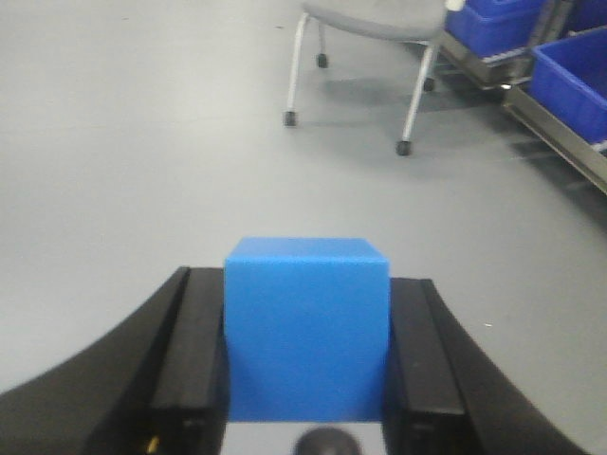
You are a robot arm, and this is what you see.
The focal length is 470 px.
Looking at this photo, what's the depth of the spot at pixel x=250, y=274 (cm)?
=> It's roughly 11.1 cm from the lens.
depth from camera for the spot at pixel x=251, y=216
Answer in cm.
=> Looks like 145.7 cm.
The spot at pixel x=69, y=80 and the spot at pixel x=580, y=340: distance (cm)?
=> Around 197.2 cm.
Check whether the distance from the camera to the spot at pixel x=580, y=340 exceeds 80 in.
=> no
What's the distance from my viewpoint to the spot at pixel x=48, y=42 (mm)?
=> Maybe 2119 mm.
